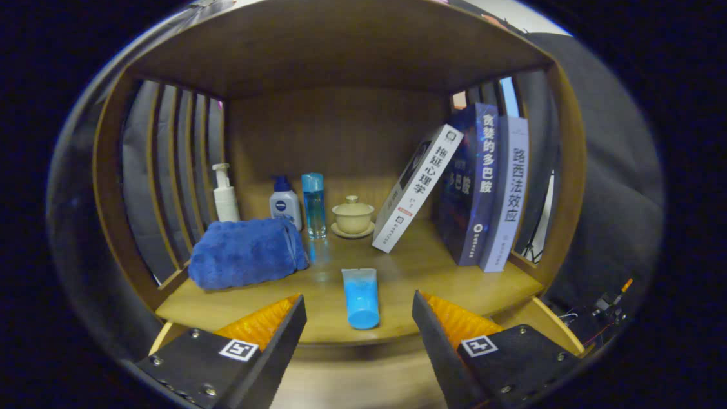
Can you tell how far the white pump bottle at (224, 196) is from the camera, in mm? Return JSON.
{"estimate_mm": 347}

Which is nearer in depth, the blue tube at (360, 297) or pixel (450, 184)? Return JSON.
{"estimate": "blue tube at (360, 297)"}

For this image, determine the depth of the saucer at (357, 235). Give it in mm. Return JSON.
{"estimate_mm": 389}

